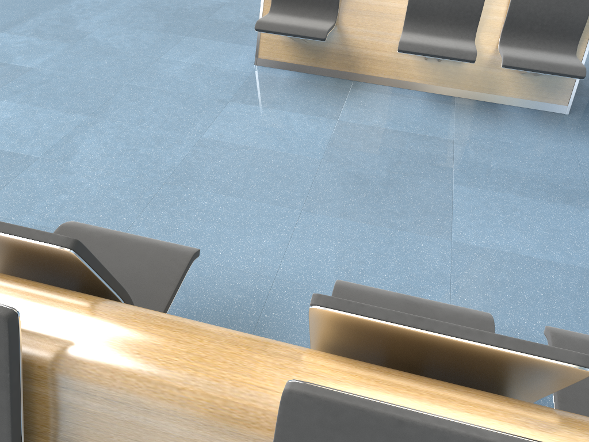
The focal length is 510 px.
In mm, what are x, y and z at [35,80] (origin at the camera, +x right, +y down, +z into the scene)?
(-1772, -958, 3487)

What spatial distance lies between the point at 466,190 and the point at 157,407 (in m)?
2.25

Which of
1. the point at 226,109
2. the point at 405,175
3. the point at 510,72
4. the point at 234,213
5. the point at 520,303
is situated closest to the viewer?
the point at 520,303

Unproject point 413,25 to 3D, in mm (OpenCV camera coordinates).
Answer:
(823, -1357, 3535)

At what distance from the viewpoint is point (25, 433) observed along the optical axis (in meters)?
1.02

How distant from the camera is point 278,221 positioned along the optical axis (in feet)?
8.13

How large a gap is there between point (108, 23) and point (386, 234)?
10.9 ft

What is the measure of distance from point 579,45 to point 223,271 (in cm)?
286

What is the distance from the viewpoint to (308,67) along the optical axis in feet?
12.5

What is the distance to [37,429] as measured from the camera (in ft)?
3.30

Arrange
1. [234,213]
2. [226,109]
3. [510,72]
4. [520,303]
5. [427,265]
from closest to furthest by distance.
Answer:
[520,303] → [427,265] → [234,213] → [226,109] → [510,72]

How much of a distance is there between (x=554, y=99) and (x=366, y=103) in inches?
51.2

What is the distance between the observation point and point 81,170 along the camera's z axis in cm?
272

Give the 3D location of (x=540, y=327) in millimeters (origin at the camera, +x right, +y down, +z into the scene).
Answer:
(991, 428, 2056)

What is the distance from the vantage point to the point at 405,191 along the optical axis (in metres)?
2.72

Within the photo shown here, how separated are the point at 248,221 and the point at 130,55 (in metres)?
2.18

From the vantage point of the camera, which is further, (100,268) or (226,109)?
(226,109)

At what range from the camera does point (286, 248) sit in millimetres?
2332

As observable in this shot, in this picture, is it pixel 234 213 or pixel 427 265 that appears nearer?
pixel 427 265

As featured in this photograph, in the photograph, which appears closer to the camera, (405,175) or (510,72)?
(405,175)

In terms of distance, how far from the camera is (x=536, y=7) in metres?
3.32

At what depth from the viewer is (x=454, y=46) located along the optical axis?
10.8 feet

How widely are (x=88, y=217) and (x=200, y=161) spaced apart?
0.69 m
